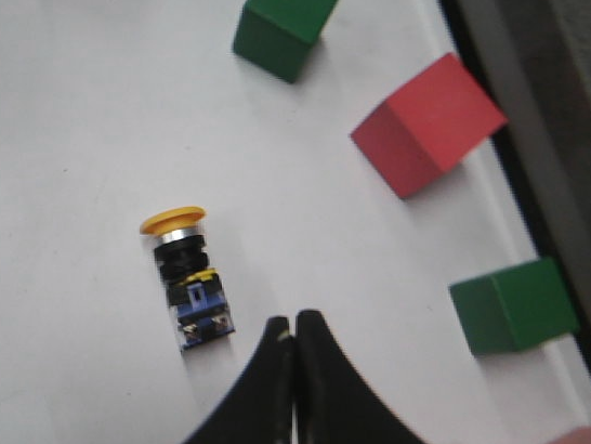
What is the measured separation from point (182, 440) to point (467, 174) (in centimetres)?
25.6

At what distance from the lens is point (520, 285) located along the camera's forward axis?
32.0cm

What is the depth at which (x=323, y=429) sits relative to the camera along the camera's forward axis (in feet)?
0.238

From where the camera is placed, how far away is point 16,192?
11.93 inches

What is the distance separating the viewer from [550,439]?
1.177 ft

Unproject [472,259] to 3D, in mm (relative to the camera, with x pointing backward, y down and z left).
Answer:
(-372, 26, -122)

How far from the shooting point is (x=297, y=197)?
34.9 centimetres

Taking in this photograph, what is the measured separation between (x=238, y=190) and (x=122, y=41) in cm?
11.9

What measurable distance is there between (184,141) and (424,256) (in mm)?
177

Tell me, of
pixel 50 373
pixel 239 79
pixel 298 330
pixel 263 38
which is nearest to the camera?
pixel 298 330

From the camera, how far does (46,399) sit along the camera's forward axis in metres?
0.285

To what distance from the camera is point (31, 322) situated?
29.1 cm

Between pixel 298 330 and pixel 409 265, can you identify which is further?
pixel 409 265

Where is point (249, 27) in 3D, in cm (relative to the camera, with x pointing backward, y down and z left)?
(-32.8, -12.0, 2.8)

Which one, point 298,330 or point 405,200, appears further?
point 405,200

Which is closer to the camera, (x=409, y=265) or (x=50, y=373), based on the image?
(x=50, y=373)

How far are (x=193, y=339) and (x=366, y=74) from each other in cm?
22.2

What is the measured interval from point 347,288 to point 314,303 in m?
0.025

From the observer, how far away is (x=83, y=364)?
0.963ft

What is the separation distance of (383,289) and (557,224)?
0.410 feet

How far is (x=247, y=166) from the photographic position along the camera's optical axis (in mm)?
344

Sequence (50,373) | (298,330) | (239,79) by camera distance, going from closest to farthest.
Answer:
(298,330) < (50,373) < (239,79)

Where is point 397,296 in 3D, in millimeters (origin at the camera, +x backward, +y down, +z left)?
(-352, 49, -67)
